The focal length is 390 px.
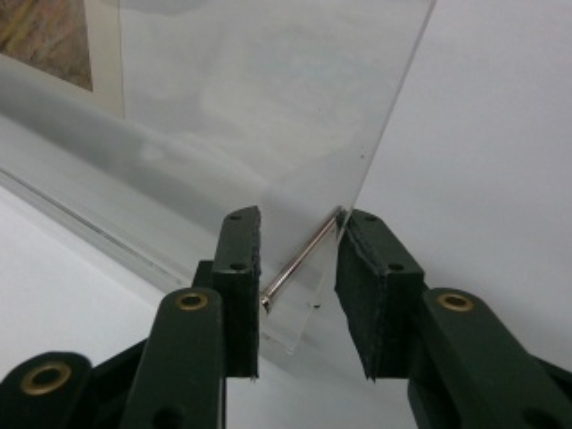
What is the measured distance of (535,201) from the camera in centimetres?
17.6

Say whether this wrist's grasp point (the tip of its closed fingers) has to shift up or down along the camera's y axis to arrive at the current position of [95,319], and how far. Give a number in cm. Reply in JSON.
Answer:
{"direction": "down", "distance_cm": 3.3}

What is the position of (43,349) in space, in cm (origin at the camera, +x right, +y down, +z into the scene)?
(-9.0, 5.0, 13.9)

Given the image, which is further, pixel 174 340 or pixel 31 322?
pixel 31 322

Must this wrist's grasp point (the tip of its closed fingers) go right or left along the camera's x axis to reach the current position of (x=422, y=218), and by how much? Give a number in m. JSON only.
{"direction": "right", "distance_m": 0.056}

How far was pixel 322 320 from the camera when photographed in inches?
5.49

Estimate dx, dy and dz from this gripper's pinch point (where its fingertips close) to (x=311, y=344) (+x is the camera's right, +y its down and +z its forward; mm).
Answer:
(6, 39, 23)

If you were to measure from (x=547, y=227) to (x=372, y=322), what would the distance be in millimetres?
129

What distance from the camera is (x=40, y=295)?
14.9 cm

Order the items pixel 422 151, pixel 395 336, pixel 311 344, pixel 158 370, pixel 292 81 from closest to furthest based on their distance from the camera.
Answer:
pixel 158 370 < pixel 395 336 < pixel 311 344 < pixel 422 151 < pixel 292 81

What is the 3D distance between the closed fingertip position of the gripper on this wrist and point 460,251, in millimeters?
84

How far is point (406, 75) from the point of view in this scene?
0.220 metres

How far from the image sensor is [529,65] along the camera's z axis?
0.226 m

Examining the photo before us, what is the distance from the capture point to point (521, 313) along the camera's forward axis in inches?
5.83

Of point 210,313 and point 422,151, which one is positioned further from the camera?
point 422,151

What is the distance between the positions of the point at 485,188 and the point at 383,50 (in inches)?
4.05

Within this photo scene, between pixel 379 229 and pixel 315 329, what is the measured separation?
5.7 cm

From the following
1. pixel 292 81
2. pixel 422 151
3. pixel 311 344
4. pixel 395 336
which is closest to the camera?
pixel 395 336

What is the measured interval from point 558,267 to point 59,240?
206mm

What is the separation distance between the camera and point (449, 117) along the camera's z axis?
0.203m

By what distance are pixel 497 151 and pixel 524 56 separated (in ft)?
0.268

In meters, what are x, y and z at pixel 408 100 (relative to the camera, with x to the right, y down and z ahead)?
(0.065, -0.060, 0.210)

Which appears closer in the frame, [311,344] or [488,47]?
[311,344]

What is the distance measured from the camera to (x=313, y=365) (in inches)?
5.48

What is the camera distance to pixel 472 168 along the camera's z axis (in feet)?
0.607

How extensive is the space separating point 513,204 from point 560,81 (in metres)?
0.096

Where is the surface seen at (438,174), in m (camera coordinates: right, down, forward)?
(0.070, -0.019, 0.183)
